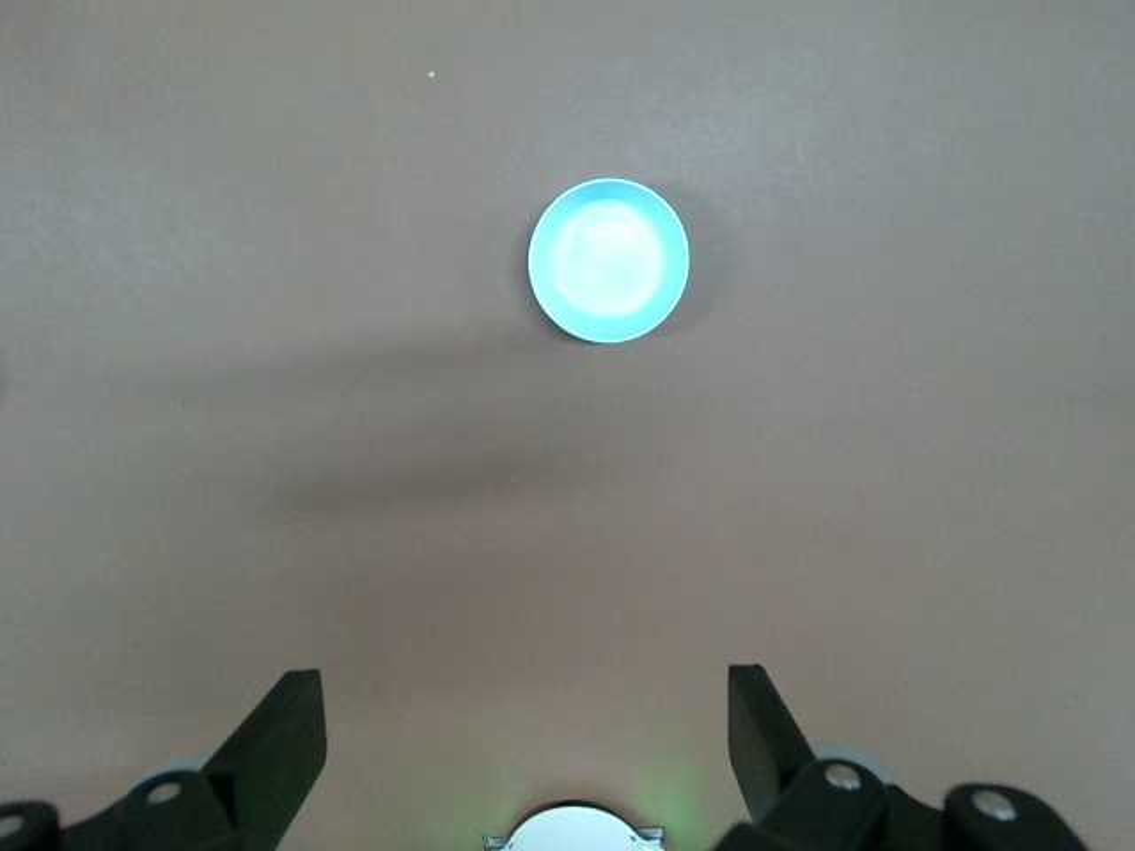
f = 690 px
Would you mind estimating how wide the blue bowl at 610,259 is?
12.6 centimeters

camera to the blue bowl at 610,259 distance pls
54.6 centimeters

